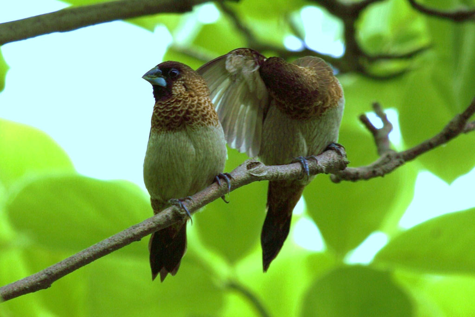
the bird at (276, 122) length estimate: 10.0 centimeters
sensor-to-bird at (276, 122) distance: 39.2 centimeters
